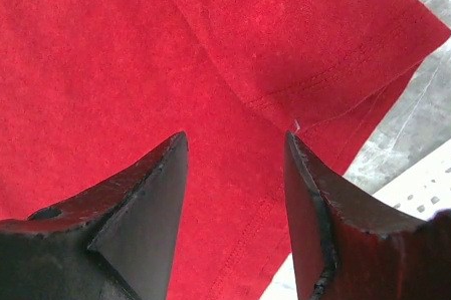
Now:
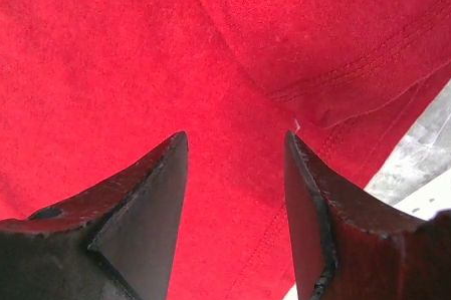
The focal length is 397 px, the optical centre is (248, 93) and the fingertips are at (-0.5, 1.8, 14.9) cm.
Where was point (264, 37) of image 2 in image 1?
[242, 53]
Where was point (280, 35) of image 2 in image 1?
[256, 52]
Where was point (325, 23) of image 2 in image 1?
[294, 42]
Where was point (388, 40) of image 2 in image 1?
[347, 57]
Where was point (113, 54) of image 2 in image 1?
[108, 67]
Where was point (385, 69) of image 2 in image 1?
[345, 82]
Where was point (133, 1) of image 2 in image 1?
[127, 21]
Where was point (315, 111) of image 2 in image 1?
[287, 118]
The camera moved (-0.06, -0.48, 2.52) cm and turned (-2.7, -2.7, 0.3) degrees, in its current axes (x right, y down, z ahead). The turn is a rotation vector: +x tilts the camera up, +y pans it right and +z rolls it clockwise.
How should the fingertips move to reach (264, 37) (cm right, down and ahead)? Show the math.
Match in image 1: (242, 53)
Lens distortion: small
With the camera's turn undone = (242, 53) rotated by (2.7, 2.7, -0.3) degrees = (260, 34)
Parallax in x = 260 - 264 = -4 px, too small to triangulate
Estimated depth: about 17.1 cm
Right of the camera = (x - centre x) * depth / focal length = (264 - 248) * 17.1 / 397 = 0.7 cm
Down from the camera = (y - centre y) * depth / focal length = (37 - 93) * 17.1 / 397 = -2.4 cm
Offset = (right, down, depth) - fingertips = (0.7, -2.4, 17.1) - (-0.5, 1.8, 14.9) = (1.2, -4.2, 2.2) cm
Is that point where the fingertips would close? no
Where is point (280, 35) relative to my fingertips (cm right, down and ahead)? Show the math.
Match in image 1: (256, 52)
Lens distortion: small
With the camera's turn undone = (256, 52) rotated by (2.7, 2.7, -0.3) degrees = (275, 33)
Parallax in x = 275 - 280 = -5 px, too small to triangulate
Estimated depth: about 16.9 cm
Right of the camera = (x - centre x) * depth / focal length = (280 - 248) * 16.9 / 397 = 1.4 cm
Down from the camera = (y - centre y) * depth / focal length = (35 - 93) * 16.9 / 397 = -2.5 cm
Offset = (right, down, depth) - fingertips = (1.4, -2.5, 16.9) - (-0.5, 1.8, 14.9) = (1.9, -4.3, 2.0) cm
Is that point where the fingertips would close? no
